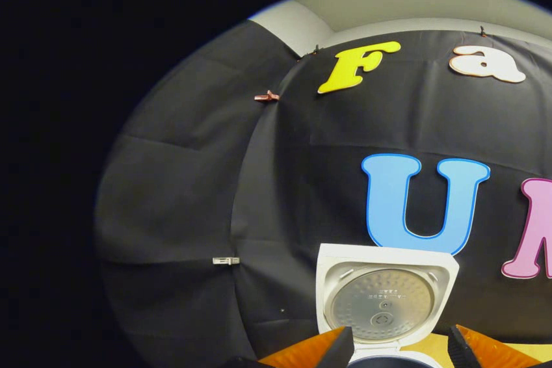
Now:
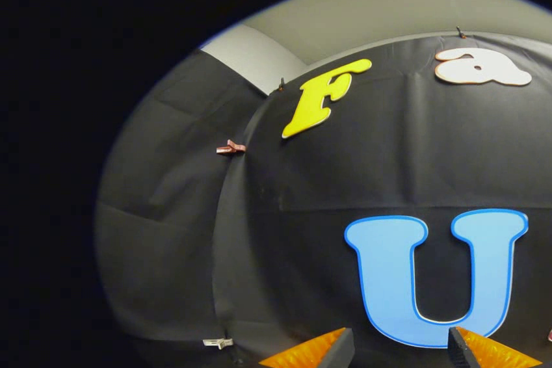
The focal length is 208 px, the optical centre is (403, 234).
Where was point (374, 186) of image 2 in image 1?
[388, 134]
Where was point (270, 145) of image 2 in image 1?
[305, 97]
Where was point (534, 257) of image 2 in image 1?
[493, 199]
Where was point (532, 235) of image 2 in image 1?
[493, 183]
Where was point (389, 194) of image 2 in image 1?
[399, 140]
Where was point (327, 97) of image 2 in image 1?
[360, 67]
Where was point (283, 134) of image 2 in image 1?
[318, 91]
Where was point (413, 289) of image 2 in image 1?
[405, 207]
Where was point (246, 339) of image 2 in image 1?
[252, 258]
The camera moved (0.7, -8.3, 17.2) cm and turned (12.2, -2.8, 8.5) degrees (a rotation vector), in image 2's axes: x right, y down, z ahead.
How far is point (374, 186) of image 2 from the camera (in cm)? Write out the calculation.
Same point in image 1: (388, 134)
Lens distortion: too large to triangulate
Depth ≈ 39.1 cm
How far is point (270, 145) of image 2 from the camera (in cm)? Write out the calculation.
Same point in image 1: (305, 97)
Lens distortion: too large to triangulate
Depth ≈ 49.5 cm
